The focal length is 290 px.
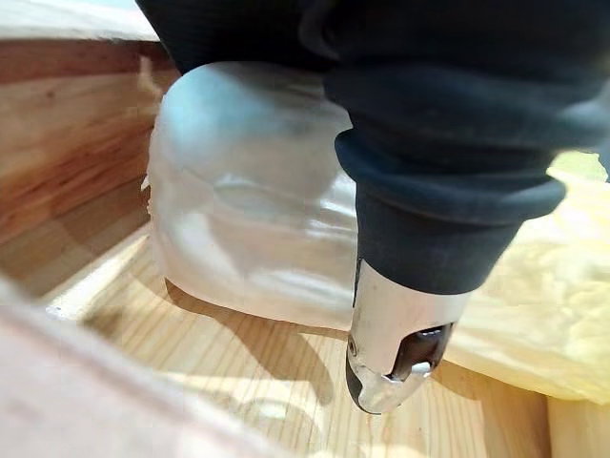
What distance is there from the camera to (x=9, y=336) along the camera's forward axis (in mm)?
104

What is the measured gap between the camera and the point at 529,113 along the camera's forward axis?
0.157 feet

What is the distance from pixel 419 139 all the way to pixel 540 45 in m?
0.021

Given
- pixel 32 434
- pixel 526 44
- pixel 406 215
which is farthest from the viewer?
pixel 32 434

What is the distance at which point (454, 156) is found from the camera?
55mm

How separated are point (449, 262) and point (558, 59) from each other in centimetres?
4.1

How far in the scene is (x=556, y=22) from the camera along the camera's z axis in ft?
0.133

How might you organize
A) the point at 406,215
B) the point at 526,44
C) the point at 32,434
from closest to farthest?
1. the point at 526,44
2. the point at 406,215
3. the point at 32,434

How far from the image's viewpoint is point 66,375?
0.336 feet

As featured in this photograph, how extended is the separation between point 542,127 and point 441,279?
3.6 cm

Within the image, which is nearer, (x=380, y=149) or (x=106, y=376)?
(x=380, y=149)

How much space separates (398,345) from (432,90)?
0.060 m

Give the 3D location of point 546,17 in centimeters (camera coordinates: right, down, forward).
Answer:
(3.3, -3.1, 4.0)

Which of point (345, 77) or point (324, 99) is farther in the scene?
point (324, 99)

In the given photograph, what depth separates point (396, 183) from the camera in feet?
0.197

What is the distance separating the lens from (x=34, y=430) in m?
0.093

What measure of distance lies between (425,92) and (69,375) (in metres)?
0.139

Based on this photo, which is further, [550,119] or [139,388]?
[139,388]

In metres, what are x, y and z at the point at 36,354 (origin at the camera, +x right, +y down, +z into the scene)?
(-0.099, 0.042, 0.103)

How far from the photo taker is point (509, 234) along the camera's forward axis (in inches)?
2.54

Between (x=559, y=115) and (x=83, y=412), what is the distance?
6.06 inches

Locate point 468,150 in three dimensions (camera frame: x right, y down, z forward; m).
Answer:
(0.028, -0.016, 0.053)

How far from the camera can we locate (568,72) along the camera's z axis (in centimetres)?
4.5
